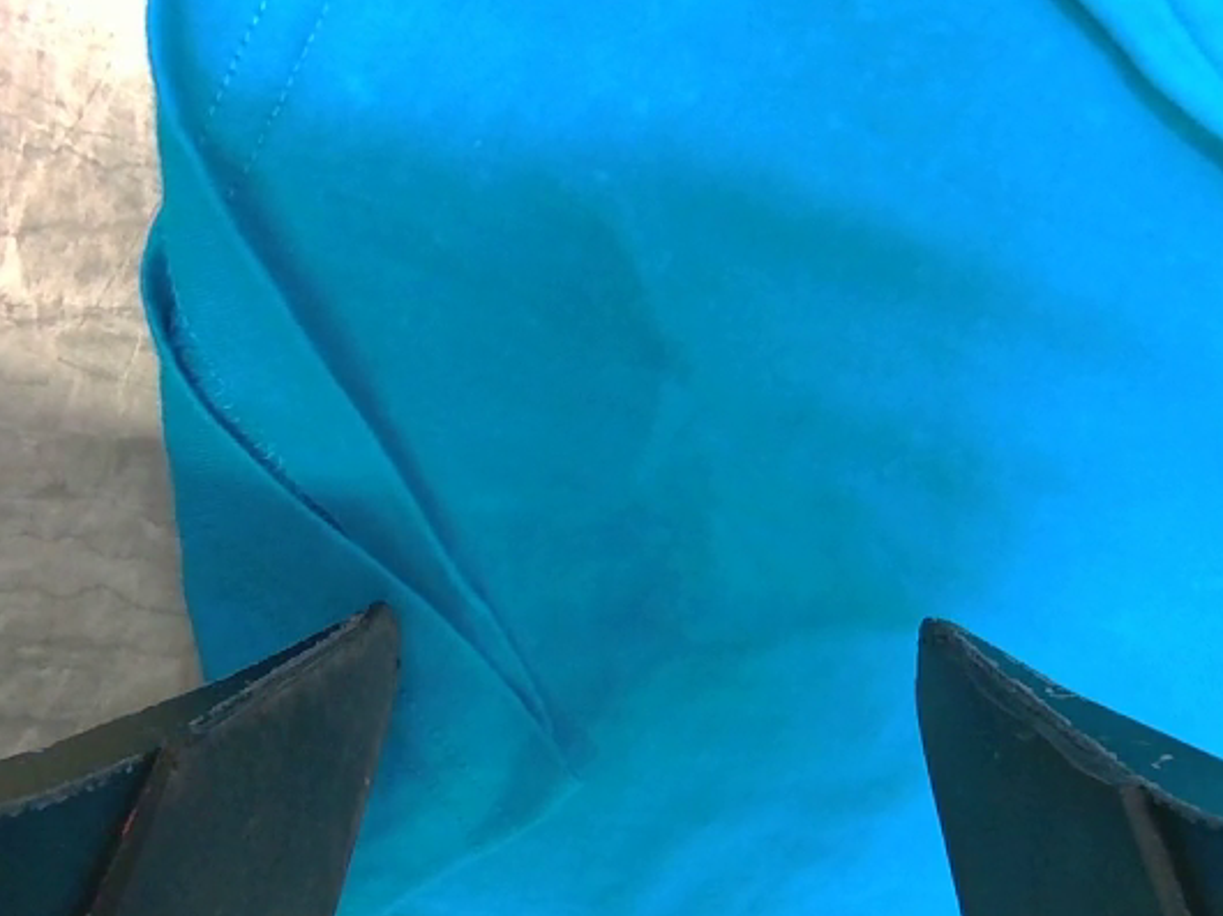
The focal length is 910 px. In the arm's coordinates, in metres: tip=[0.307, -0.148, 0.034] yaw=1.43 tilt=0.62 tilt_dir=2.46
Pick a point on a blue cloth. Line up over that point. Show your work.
Blue cloth: pixel (679, 331)
Going straight down, the gripper lands at: (616, 581)
Gap right in the image ≈ 0.012 m
Gap up in the image ≈ 0.046 m
Image right, in the arm's axes = (cos(yaw), sin(yaw)) = (cos(1.43), sin(1.43)) = (0.140, 0.990)
Image up, in the arm's axes = (-sin(yaw), cos(yaw)) = (-0.990, 0.140)
Move = gap right × image right + gap up × image up = 0.012 × (0.140, 0.990) + 0.046 × (-0.990, 0.140) = (-0.044, 0.018) m
Target = tip + move = (0.307, -0.148) + (-0.044, 0.018) = (0.263, -0.130) m
Distance to move = √((-0.044)² + 0.018²) = 0.048 m
Already lined up (within 0.02 m)? 0.048 ≥ 0.02, so no
